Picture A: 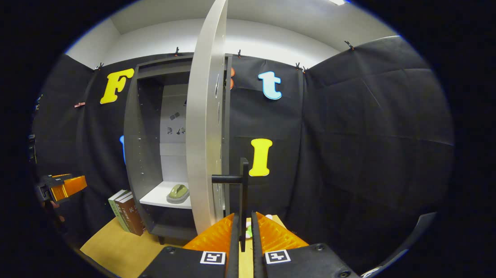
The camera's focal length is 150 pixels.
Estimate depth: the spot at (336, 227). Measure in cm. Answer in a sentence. The camera sees the spot at (336, 227) at a depth of 57.1 cm.
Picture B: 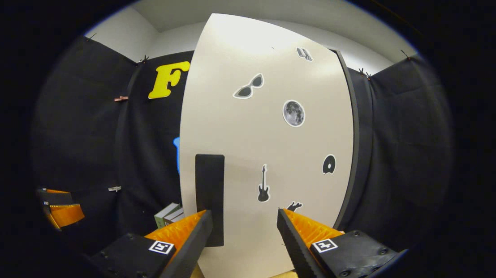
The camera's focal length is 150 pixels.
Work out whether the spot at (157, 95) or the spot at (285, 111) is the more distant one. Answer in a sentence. For the spot at (157, 95) versus the spot at (285, 111), the deeper object is the spot at (157, 95).
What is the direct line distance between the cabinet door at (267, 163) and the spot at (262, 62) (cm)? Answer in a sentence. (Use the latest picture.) The segment joining the cabinet door at (267, 163) and the spot at (262, 62) has a length of 18.5 cm.
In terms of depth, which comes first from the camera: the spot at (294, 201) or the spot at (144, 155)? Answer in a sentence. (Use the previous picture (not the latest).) Of the spot at (294, 201) and the spot at (144, 155), the one in front from the camera's view is the spot at (144, 155).
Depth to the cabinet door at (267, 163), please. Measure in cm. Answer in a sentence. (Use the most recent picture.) Seen from the camera, the cabinet door at (267, 163) lies at a depth of 20.5 cm.
